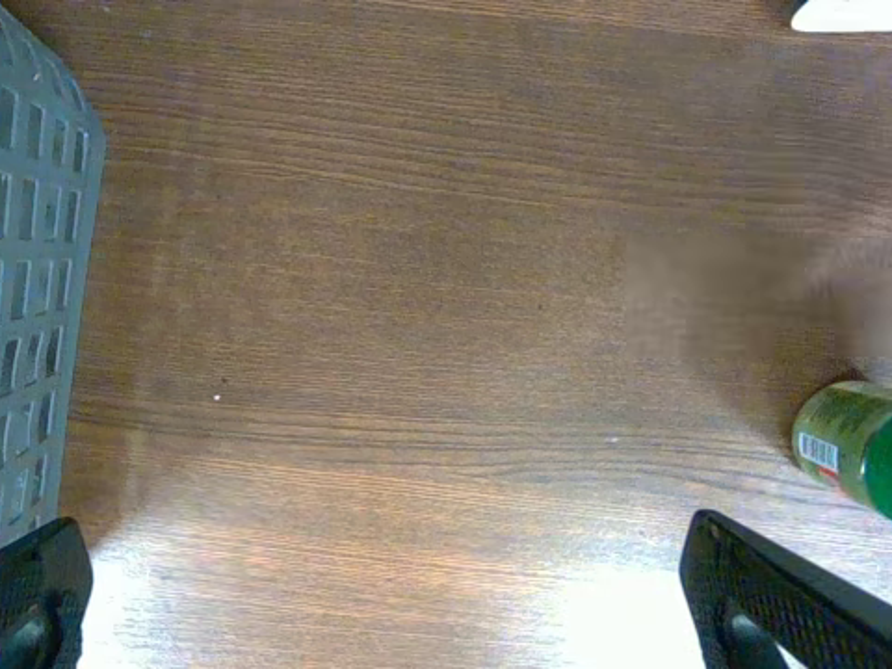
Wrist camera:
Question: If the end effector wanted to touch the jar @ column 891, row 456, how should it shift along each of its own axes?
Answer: right: 0.238 m, down: 0.104 m and forward: 0.160 m

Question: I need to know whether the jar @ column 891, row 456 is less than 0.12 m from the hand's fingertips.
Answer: nope

